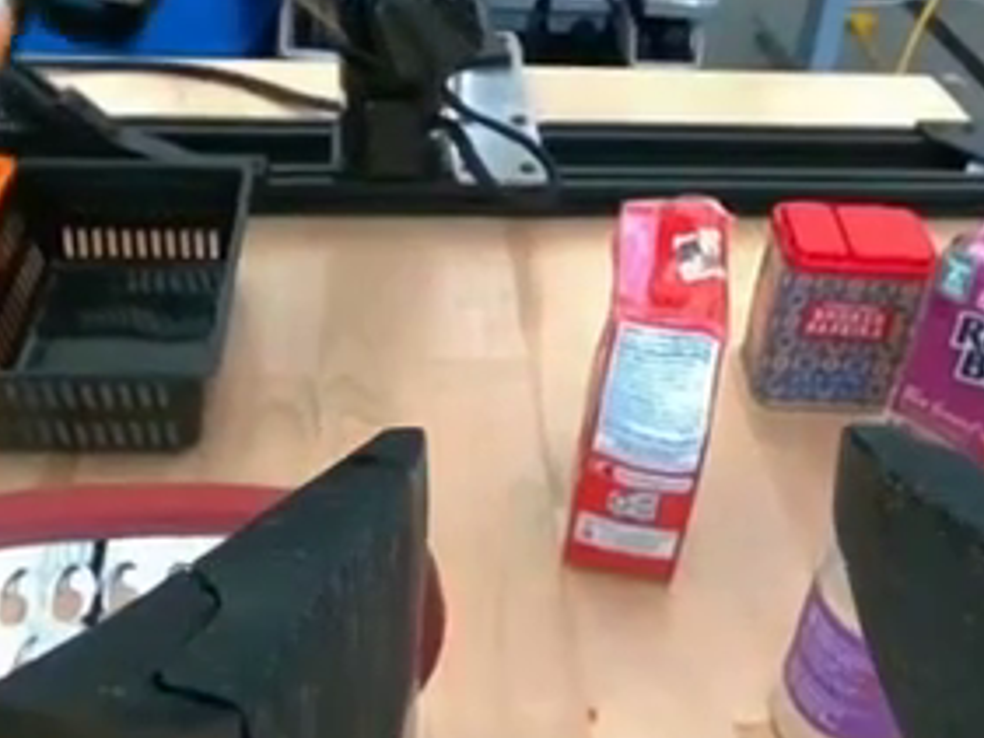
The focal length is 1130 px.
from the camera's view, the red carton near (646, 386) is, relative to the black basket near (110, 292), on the right.
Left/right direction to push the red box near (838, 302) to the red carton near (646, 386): left.
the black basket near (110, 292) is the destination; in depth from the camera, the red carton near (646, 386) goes farther
